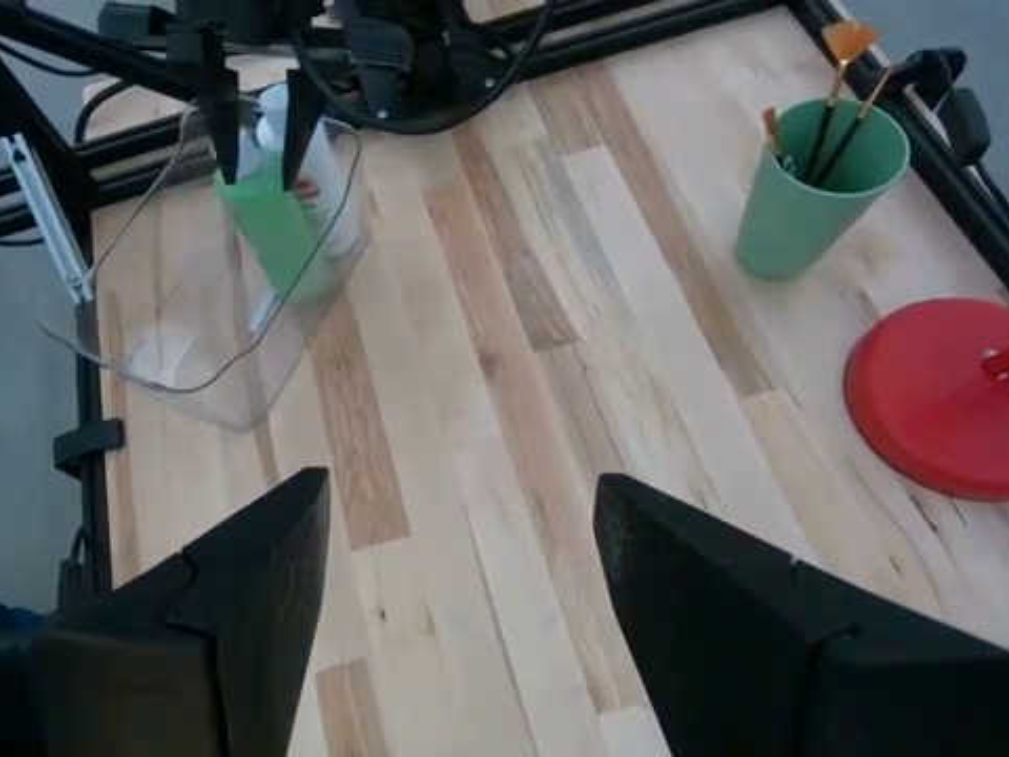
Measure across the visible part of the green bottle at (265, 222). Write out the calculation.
Physical span ≈ 4.9 cm
Opposite edges: (241, 236), (298, 204)
Apparent span = √((298 − 241)² + (236 − 204)²) = 65 px
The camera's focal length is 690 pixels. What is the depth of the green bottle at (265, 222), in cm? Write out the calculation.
Distance from the camera = focal length × physical span / apparent span = 690 × 4.9 / 65 = 52.0 cm
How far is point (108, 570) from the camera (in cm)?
52.7
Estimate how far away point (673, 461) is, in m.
0.50
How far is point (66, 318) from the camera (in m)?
0.64
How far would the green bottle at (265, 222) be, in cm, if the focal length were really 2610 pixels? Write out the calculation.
Distance from the camera = focal length × physical span / apparent span = 2610 × 4.9 / 65 = 196.8 cm
